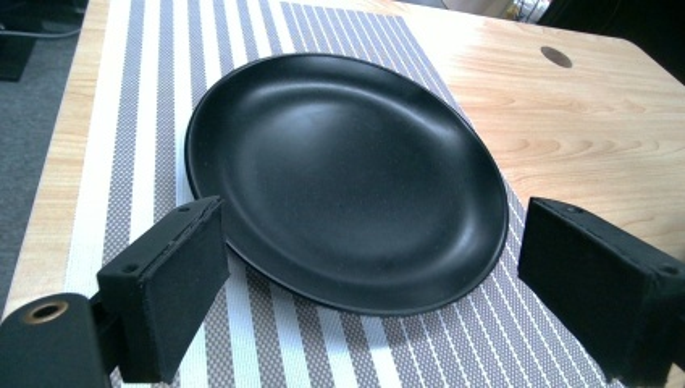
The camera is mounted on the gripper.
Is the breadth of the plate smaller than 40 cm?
yes
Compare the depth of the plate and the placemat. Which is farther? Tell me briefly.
The plate, by depth.
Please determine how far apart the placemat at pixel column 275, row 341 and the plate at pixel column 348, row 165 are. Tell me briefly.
Around 12.7 cm.
